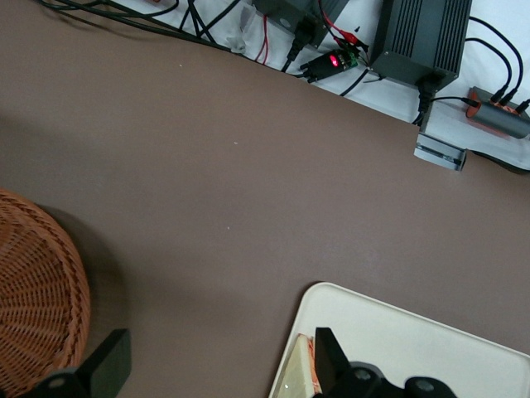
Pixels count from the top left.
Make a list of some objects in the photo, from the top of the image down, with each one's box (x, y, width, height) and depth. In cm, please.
1. black power supply: [370, 0, 102, 125]; 45.2 cm
2. black power supply: [301, 50, 57, 33]; 46.2 cm
3. silver metal bracket: [414, 133, 52, 38]; 49.2 cm
4. brown wicker basket: [0, 189, 90, 209]; 38.2 cm
5. white plastic tray: [269, 283, 261, 115]; 44.9 cm

